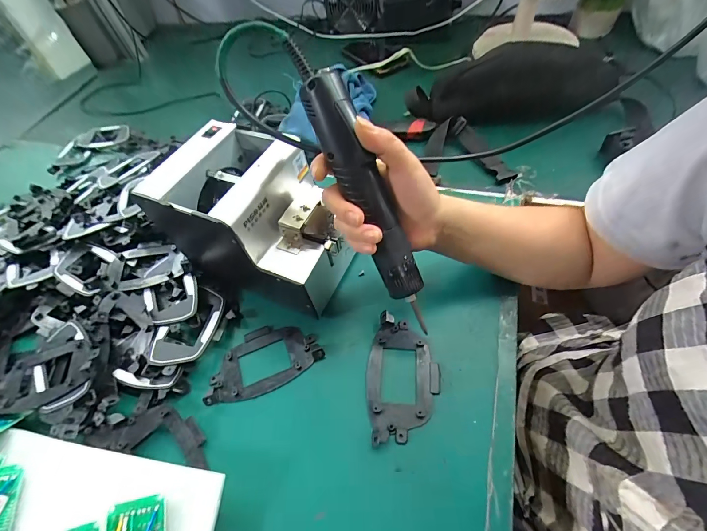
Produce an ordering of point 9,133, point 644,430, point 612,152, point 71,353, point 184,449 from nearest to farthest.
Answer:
point 644,430 → point 184,449 → point 71,353 → point 612,152 → point 9,133

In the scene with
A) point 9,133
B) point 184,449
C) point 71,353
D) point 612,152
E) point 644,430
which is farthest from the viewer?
point 9,133

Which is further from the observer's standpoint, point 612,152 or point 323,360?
point 612,152

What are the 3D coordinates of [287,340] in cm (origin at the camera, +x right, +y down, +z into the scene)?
(-7.4, 8.3, 35.7)

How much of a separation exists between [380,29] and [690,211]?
2.447 ft

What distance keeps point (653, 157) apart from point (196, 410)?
475 mm

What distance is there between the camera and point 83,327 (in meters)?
0.365

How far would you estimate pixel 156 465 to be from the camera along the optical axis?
0.905 ft

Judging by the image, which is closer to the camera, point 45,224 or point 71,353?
point 71,353

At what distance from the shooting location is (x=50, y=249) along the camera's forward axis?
0.448 meters

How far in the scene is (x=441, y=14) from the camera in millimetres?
672

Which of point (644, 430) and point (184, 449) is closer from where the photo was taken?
point (644, 430)

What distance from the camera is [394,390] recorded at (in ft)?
1.034

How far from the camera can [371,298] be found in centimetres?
37.7

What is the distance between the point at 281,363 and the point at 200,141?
0.255 meters

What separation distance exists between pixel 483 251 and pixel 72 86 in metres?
1.043

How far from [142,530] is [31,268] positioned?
1.283ft

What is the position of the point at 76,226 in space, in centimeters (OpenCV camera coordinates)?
(-37.5, -5.3, 43.6)

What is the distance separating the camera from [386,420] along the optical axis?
0.978ft

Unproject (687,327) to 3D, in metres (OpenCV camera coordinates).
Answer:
(0.236, 0.044, 0.227)

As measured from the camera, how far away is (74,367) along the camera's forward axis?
330mm

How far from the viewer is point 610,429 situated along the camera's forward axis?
30.3 cm

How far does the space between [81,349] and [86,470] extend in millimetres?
123
